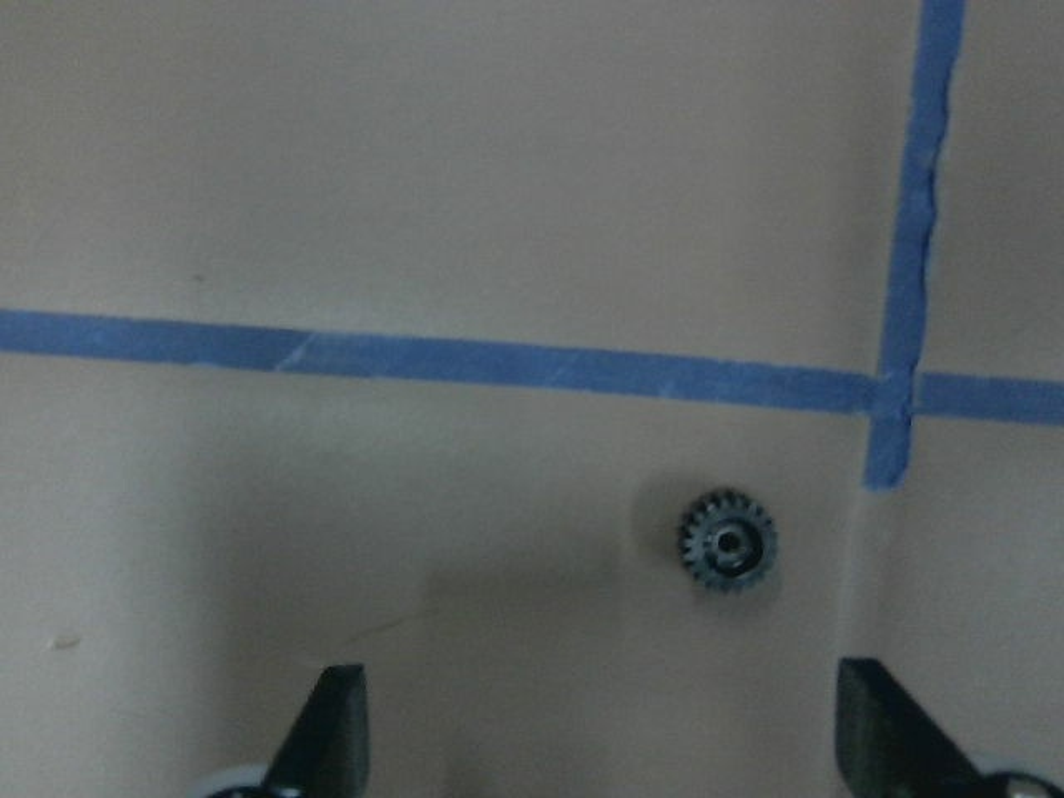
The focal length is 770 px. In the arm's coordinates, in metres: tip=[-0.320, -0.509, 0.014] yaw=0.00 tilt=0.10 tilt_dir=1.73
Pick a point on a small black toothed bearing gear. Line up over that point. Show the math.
Small black toothed bearing gear: at (725, 531)
Where the gripper would land: (591, 642)
Offset right in the picture ≈ 0.031 m
Offset up in the picture ≈ 0.027 m
Picture right, in the arm's axes = (cos(yaw), sin(yaw)) = (cos(0.00), sin(0.00)) = (1.000, 0.000)
Picture up, in the arm's axes = (-sin(yaw), cos(yaw)) = (0.000, 1.000)
Move = offset right × picture right + offset up × picture up = 0.031 × (1.000, 0.000) + 0.027 × (0.000, 1.000) = (0.031, 0.027) m
New position = tip + move = (-0.320, -0.509) + (0.031, 0.027) = (-0.289, -0.482) m
Distance to move = √(0.031² + 0.027²) = 0.041 m
Lined up to begin with (within 0.02 m)? 0.041 ≥ 0.02, so no
